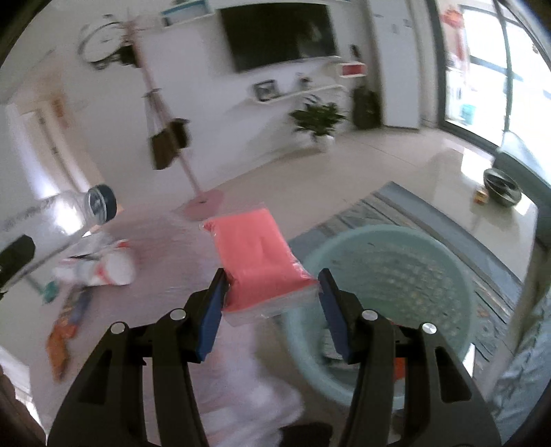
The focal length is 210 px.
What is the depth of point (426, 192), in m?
0.67
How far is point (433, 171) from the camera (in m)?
0.74
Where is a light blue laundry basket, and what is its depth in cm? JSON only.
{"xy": [400, 273], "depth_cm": 32.5}
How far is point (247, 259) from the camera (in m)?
0.11
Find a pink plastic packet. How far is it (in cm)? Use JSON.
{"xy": [268, 281], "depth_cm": 10.7}
